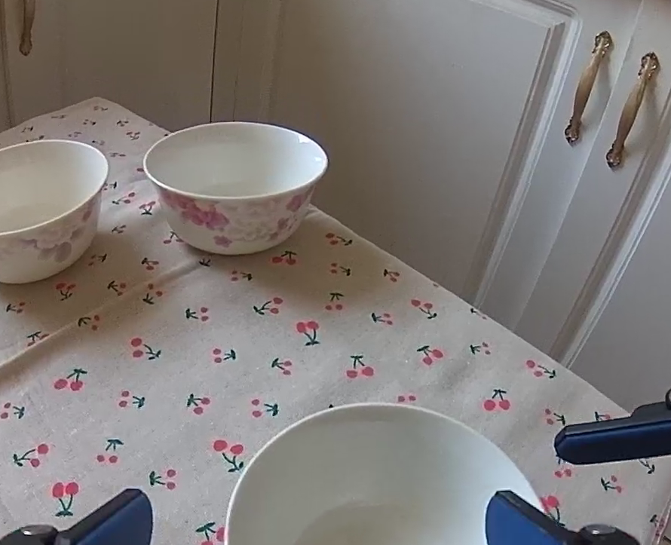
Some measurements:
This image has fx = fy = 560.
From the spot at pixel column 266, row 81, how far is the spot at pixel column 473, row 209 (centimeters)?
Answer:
around 40.2 cm
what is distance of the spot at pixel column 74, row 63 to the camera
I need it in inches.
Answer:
around 28.2 in
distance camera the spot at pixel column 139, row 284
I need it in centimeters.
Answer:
around 30.9 cm
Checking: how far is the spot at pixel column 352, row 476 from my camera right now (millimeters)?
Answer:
around 180 mm
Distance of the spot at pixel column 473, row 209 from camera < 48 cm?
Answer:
no
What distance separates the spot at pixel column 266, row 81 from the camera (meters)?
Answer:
around 0.889 m
